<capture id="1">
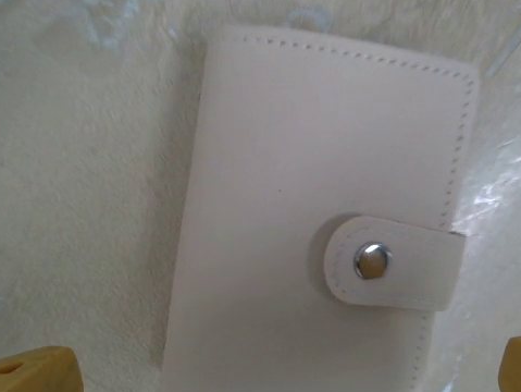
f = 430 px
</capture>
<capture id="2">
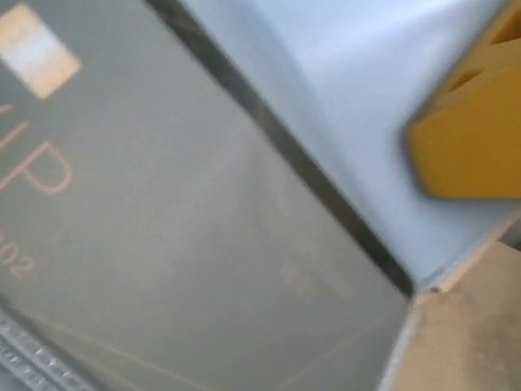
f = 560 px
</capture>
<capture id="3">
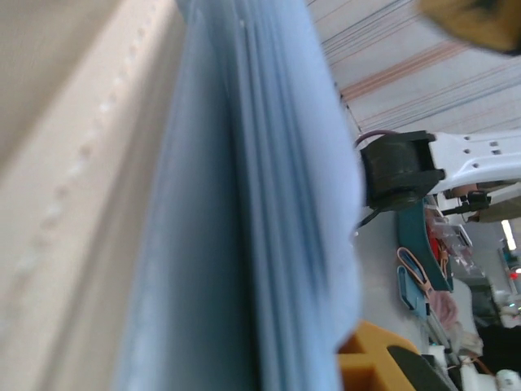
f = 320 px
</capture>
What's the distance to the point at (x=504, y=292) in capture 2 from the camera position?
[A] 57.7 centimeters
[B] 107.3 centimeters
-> A
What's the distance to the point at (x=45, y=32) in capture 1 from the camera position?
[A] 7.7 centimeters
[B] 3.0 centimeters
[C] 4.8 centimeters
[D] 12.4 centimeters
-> D
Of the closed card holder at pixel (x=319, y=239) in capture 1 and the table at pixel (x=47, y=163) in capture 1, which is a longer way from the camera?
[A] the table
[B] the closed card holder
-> A
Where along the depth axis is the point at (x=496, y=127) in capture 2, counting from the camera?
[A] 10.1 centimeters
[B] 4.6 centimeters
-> A
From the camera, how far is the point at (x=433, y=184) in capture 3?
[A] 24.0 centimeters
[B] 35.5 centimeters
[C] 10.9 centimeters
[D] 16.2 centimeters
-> B
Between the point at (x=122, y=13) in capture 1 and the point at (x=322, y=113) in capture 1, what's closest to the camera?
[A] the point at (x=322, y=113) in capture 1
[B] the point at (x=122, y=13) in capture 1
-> A
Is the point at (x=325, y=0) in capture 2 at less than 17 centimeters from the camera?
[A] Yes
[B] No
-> A
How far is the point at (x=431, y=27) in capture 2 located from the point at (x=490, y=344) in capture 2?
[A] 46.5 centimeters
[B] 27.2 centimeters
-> A
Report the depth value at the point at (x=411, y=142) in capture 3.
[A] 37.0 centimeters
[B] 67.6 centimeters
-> A
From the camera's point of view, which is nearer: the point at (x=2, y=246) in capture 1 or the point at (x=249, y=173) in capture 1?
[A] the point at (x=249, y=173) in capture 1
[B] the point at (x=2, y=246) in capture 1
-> A
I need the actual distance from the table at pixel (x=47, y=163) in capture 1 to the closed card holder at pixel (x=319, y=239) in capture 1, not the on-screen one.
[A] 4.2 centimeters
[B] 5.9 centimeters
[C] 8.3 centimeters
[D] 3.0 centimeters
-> C
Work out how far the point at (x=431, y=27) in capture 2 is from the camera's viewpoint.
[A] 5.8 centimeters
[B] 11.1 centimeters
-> B
